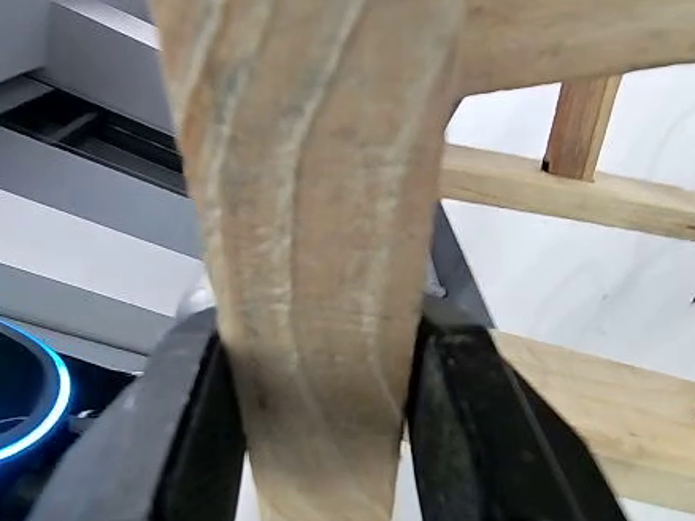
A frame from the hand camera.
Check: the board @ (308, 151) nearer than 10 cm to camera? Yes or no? yes
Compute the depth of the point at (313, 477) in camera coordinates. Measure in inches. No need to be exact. 4
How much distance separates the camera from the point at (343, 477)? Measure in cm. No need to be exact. 9
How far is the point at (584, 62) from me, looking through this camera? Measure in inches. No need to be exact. 3
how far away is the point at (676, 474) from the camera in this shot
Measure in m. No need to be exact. 0.11
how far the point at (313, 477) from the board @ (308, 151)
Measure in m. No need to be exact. 0.06
